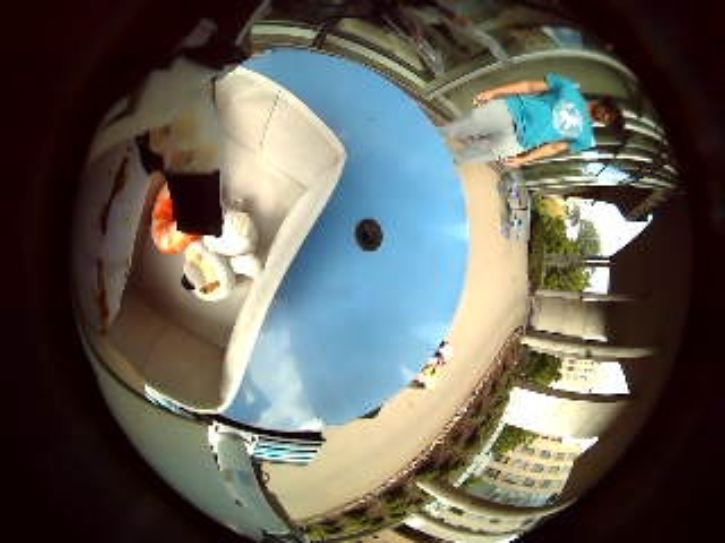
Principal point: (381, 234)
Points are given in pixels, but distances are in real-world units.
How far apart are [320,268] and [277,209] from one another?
13.4 centimetres

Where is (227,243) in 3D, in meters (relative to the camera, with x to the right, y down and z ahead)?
(-0.187, -0.010, 0.167)

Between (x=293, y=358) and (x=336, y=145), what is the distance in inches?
14.64

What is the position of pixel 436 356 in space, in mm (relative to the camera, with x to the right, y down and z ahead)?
(538, 988, 1395)

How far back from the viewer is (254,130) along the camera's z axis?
174mm

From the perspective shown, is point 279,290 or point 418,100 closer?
point 279,290

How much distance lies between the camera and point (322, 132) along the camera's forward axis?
157 mm

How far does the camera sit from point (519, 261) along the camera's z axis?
4.864 meters

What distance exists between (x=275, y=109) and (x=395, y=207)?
33.7 centimetres

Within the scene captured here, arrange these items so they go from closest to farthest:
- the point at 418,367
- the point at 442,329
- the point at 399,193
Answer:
the point at 399,193
the point at 418,367
the point at 442,329

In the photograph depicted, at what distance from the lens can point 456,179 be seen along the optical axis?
24.50 inches

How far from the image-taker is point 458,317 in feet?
7.298

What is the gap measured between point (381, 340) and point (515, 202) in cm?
497.3

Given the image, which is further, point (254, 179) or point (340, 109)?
point (340, 109)

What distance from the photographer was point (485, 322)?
3018mm

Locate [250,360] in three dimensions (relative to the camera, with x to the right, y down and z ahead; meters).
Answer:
(-0.239, 0.205, 0.230)

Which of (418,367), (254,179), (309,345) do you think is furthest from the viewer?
(418,367)

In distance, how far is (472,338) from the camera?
2.645m

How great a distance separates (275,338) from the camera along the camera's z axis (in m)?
0.264

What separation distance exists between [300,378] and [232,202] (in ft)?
1.188

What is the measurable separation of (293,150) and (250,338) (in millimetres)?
231

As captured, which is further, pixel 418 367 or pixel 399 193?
pixel 418 367

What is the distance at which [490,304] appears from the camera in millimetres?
3093
